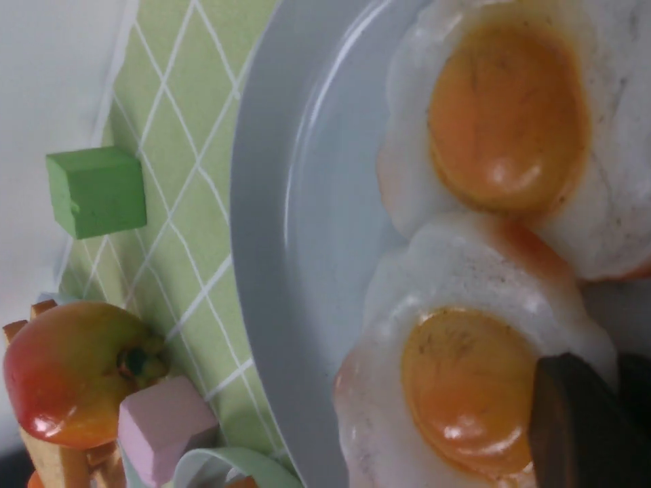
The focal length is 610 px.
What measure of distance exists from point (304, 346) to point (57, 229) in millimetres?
296

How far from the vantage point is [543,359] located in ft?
0.390

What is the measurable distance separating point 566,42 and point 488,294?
5.1 cm

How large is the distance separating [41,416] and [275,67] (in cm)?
23.3

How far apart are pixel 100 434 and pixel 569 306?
0.908ft

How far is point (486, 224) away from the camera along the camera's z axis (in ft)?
0.416

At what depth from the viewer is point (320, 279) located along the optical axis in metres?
0.202

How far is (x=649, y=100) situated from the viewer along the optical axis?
0.103 meters

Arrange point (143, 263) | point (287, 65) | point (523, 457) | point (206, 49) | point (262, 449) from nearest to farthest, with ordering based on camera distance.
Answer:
point (523, 457) → point (287, 65) → point (206, 49) → point (262, 449) → point (143, 263)

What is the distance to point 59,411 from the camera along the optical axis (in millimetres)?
310

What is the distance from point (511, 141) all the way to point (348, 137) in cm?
6.3

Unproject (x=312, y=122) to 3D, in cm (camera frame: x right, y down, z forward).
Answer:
(-0.4, -3.6, 18.3)

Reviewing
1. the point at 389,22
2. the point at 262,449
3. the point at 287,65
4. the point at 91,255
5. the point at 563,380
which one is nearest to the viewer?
the point at 563,380

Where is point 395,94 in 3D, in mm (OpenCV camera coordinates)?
(17, -36, 148)

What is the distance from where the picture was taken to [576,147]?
0.372 feet

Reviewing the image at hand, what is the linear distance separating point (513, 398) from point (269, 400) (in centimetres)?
10.6

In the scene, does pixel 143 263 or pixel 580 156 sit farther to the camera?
pixel 143 263

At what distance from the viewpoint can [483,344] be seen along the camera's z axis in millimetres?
130

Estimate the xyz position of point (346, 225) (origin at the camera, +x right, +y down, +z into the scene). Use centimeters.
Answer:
(0.6, -0.6, 18.6)

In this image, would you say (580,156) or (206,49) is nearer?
(580,156)

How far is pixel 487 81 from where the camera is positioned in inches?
4.81

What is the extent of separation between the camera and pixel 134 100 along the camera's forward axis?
0.300 m

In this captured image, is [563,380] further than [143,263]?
No
